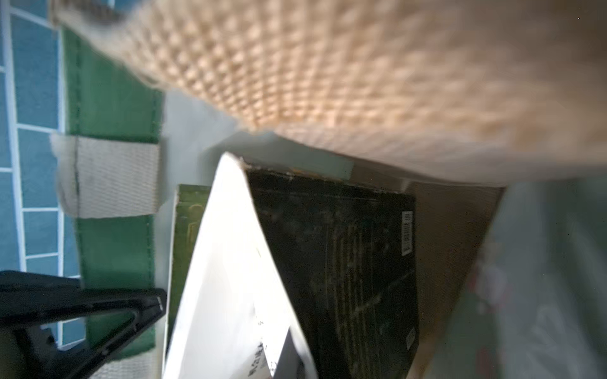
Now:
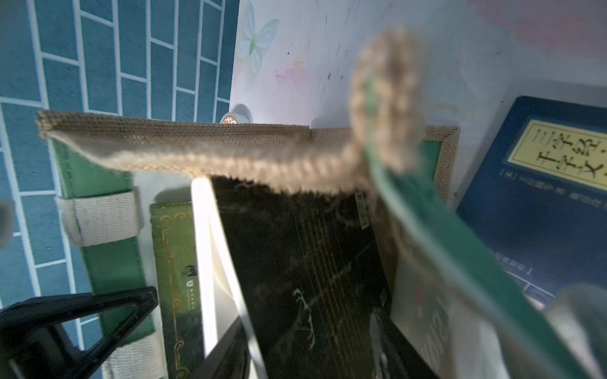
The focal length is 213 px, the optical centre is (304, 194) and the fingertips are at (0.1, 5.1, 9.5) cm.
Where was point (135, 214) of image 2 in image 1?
[156, 181]
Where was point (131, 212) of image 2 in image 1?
[152, 177]
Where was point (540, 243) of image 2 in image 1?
out of view
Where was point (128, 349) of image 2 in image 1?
[116, 367]
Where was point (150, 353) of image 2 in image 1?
[143, 374]
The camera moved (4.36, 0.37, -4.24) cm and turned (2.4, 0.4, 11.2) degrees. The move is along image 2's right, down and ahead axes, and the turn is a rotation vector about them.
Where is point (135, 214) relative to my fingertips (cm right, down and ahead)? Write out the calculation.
In image 1: (156, 181)
Lens distortion: small
Without the rotation = (156, 181) rotated by (-2.4, -0.4, -11.2) degrees = (155, 219)
Disparity in x = 155 - 135 = 20 px
Pixels from centre = 155 - 304 = -149 px
Depth = (focal length · move right - pixels from centre · move ahead) / disparity = (213 · 4.36 - (-149) · (-4.24)) / 20 = (928.68 - 631.76) / 20 = 296.92 / 20 = 14.8 cm
Right of the camera = (x - centre x) · depth / focal length = (135 - 304) · 14.8 / 213 = -11.7 cm
Down from the camera = (y - centre y) · depth / focal length = (214 - 194) · 14.8 / 213 = 1.4 cm
Offset = (right, down, depth) - fingertips = (-11.7, 1.4, 14.8) - (0.1, 5.1, 9.5) = (-11.8, -3.7, 5.3) cm
Would the fingertips close on that exact spot? no
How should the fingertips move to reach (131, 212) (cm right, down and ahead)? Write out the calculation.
In image 1: (152, 177)
Lens distortion: small
Without the rotation = (152, 177) rotated by (-2.4, -0.4, -11.2) degrees = (150, 216)
Disparity in x = 150 - 131 = 19 px
Pixels from centre = 150 - 304 = -154 px
Depth = (focal length · move right - pixels from centre · move ahead) / disparity = (213 · 4.36 - (-154) · (-4.24)) / 19 = (928.68 - 652.96) / 19 = 275.72 / 19 = 14.5 cm
Right of the camera = (x - centre x) · depth / focal length = (131 - 304) · 14.5 / 213 = -11.8 cm
Down from the camera = (y - centre y) · depth / focal length = (212 - 194) · 14.5 / 213 = 1.2 cm
Offset = (right, down, depth) - fingertips = (-11.8, 1.2, 14.5) - (0.1, 5.1, 9.5) = (-11.9, -3.9, 5.0) cm
Would the fingertips close on that exact spot? no
